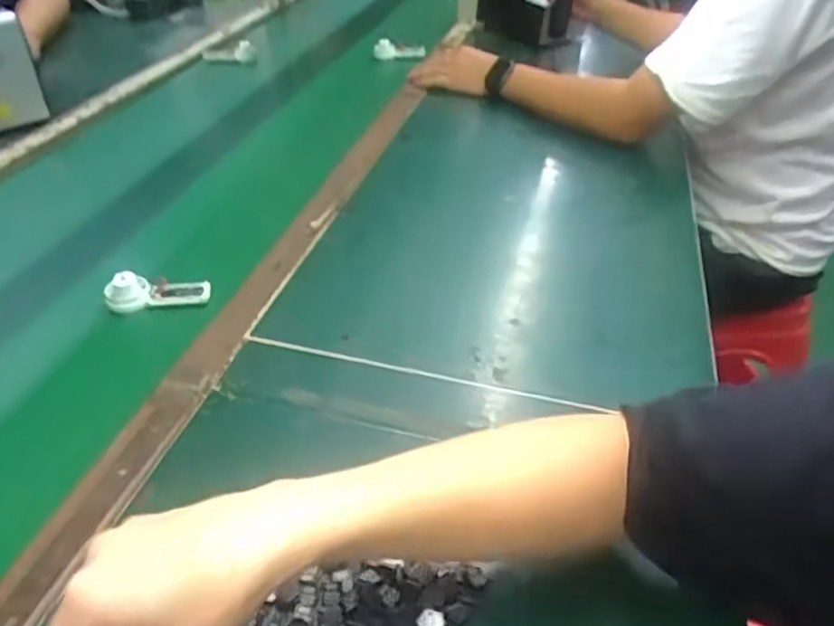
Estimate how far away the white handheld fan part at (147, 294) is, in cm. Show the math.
Edges: (103, 294), (209, 282)
Physical size ≈ 10.0 cm
Size in the image = √((209 − 103)² + (294 − 282)²) = 107 px
Focal length ≈ 690 px
Distance = focal length × physical size ÷ size in the image = 690 × 10.0 ÷ 107 = 64.5 cm
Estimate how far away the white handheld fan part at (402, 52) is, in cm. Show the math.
Edges: (373, 49), (425, 49)
Physical size ≈ 8.9 cm
Size in the image = 425 − 373 = 52 px
Distance = focal length × physical size ÷ size in the image = 690 × 8.9 ÷ 52 = 118.1 cm
